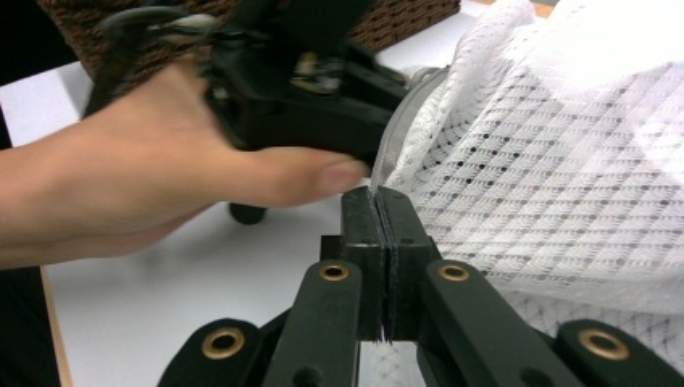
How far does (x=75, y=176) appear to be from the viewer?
0.420 feet

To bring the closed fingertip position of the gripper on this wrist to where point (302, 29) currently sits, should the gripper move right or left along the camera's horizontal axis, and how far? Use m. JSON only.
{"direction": "left", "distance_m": 0.021}

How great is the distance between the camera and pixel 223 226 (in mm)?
222

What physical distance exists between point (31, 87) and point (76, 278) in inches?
12.19

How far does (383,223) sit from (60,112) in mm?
392

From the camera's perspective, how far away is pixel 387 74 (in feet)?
0.553

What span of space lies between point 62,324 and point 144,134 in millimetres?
131

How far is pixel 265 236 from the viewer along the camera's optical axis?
8.35 inches

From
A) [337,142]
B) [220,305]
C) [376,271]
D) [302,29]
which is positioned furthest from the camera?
[220,305]

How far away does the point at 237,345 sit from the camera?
0.180ft

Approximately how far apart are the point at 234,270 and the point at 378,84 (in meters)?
0.128

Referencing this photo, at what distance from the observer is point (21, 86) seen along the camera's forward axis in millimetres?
392

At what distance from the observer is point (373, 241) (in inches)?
3.15

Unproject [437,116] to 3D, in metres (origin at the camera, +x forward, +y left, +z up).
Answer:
(0.145, -0.040, 0.032)

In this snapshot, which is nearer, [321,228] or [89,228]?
[89,228]

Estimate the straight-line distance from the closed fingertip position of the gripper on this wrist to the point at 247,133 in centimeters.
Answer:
5.2

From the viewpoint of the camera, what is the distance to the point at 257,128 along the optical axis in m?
0.122

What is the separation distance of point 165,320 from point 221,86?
0.426 ft

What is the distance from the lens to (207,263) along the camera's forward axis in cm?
20.4

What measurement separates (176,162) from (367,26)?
0.264 metres

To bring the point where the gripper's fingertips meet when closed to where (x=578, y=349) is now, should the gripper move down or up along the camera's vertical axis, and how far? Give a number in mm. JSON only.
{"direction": "down", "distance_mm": 17}

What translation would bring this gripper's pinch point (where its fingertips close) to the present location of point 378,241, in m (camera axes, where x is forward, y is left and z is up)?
(-0.032, 0.000, -0.004)

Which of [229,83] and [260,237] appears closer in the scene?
[229,83]

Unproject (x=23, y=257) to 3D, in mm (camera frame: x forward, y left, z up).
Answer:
(148, 135, -27)

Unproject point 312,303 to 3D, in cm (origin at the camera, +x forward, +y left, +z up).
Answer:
(6.1, 0.5, -1.9)

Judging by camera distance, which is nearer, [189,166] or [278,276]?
[189,166]

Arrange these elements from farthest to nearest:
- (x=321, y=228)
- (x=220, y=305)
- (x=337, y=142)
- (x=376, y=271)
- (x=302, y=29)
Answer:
(x=321, y=228) > (x=220, y=305) > (x=337, y=142) > (x=302, y=29) > (x=376, y=271)
